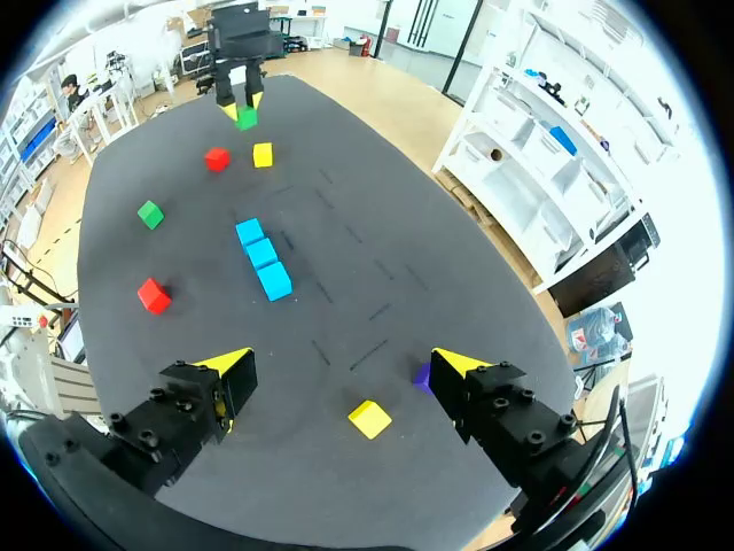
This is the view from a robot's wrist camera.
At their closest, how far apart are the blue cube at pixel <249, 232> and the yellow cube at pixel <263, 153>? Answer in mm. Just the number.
137
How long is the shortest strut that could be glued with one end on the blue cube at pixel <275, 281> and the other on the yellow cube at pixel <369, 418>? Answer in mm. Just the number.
145
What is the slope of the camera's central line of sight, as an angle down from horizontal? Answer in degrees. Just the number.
62
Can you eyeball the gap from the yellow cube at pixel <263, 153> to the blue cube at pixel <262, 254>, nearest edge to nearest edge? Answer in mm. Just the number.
169
